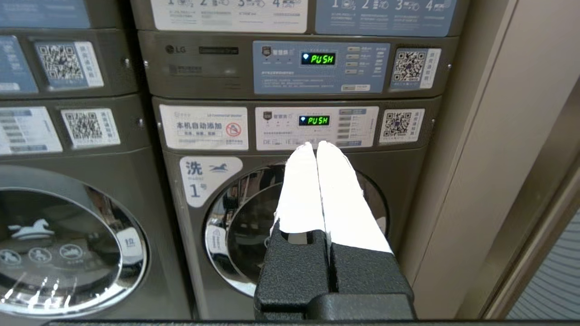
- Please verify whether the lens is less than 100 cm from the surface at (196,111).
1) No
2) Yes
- 2
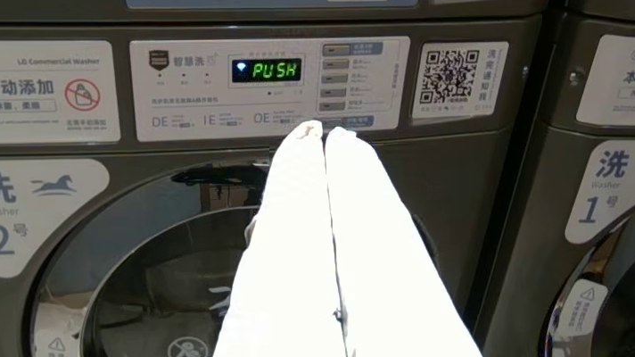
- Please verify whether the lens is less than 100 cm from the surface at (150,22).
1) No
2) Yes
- 2
